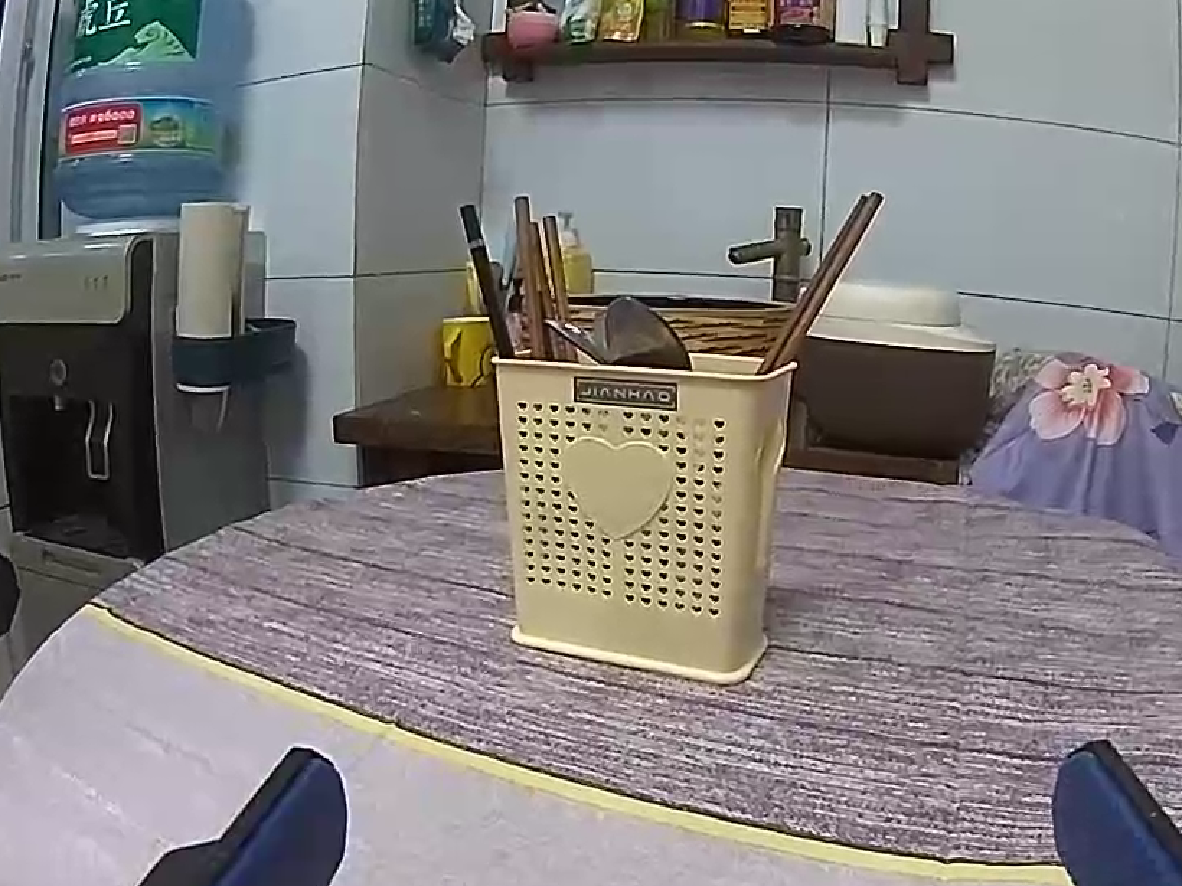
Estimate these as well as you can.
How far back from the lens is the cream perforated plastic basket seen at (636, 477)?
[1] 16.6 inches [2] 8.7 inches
[1] 16.6 inches
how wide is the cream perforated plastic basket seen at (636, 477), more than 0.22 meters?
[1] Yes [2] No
[2] No
